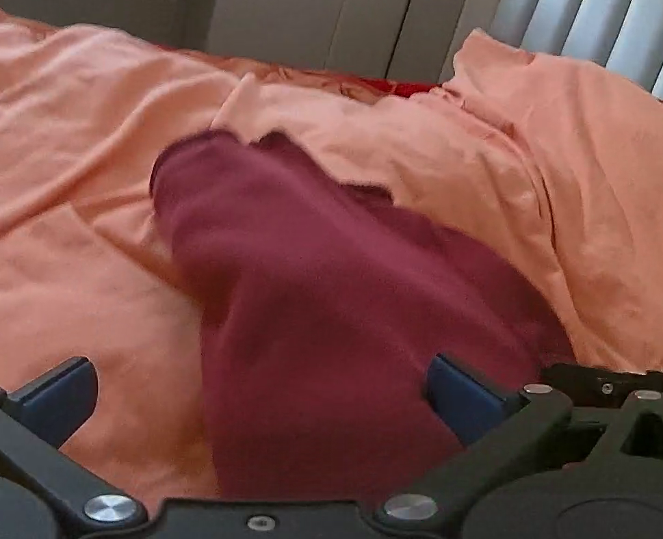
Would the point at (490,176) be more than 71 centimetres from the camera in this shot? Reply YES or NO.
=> NO
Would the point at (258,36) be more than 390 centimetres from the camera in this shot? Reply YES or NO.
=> NO
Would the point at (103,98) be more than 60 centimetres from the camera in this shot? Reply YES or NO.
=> NO
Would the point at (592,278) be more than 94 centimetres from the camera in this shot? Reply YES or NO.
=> NO
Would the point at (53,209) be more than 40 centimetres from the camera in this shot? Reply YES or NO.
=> NO
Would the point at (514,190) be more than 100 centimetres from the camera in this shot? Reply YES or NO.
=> NO
